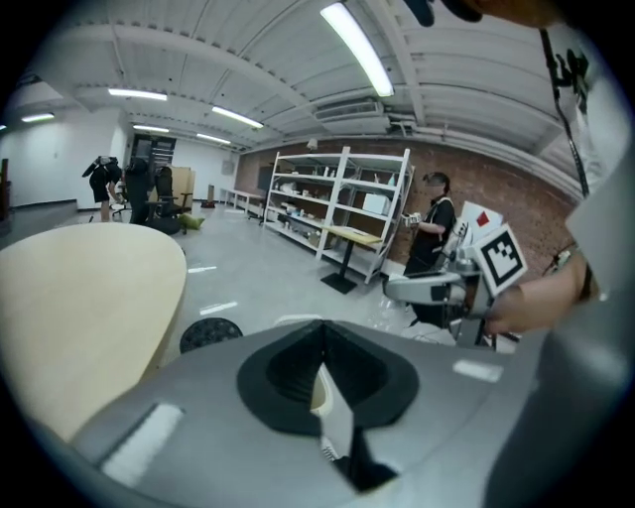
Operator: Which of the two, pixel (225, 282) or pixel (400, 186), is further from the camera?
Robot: Pixel (400, 186)
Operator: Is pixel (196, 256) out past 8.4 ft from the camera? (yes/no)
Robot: No
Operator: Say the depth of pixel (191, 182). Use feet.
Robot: 8.3 ft
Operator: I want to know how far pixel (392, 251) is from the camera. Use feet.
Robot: 7.8 ft
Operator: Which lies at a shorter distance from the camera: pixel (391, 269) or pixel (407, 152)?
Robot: Pixel (407, 152)
